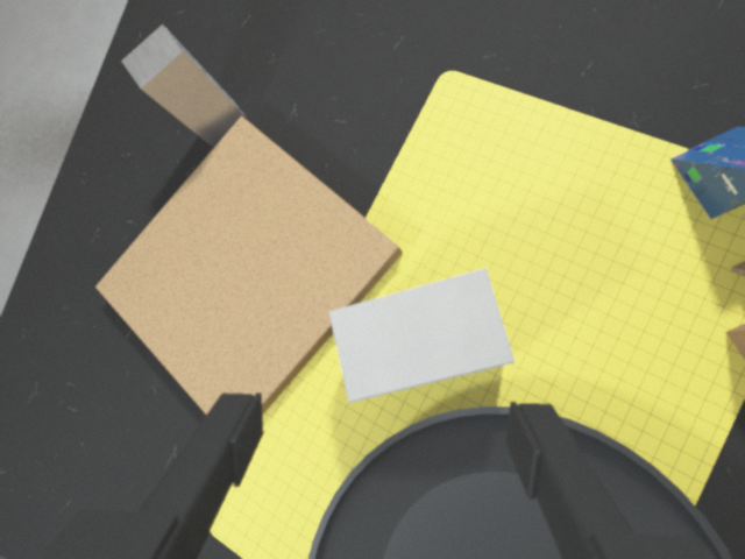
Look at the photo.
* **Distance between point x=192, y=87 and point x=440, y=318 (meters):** 0.256
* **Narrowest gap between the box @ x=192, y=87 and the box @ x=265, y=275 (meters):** 0.005
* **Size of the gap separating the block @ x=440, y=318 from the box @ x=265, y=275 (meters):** 0.010
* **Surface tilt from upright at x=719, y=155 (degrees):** 33
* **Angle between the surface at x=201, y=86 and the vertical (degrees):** 0
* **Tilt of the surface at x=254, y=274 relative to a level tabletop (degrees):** 0
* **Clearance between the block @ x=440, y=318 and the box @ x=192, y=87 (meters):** 0.208
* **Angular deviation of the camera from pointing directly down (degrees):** 16
